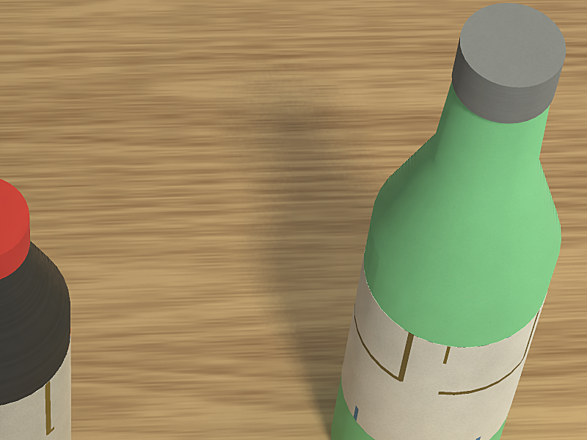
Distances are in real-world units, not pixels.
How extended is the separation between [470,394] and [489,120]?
0.131 meters

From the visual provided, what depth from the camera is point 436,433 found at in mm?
772

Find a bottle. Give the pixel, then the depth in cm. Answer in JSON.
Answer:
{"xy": [459, 248], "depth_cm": 69.3}

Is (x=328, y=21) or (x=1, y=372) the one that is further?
(x=328, y=21)

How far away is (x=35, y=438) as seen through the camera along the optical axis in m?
0.748

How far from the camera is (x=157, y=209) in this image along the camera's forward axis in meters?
0.883

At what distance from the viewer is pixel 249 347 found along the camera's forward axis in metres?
0.852

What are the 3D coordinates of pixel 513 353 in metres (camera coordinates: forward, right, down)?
(0.743, 0.071, 0.043)

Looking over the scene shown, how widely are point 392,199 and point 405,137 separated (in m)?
0.205

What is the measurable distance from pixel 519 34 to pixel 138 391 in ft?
0.830

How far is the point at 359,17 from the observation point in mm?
943

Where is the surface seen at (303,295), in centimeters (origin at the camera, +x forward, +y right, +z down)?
(86.7, 0.4, 2.8)

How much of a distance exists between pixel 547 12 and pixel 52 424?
1.025 ft

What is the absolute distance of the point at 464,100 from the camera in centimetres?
65.2

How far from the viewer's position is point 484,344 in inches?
28.56

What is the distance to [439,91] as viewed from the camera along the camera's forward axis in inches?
36.43

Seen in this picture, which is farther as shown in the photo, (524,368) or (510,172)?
(524,368)

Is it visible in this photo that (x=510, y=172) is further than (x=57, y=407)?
No
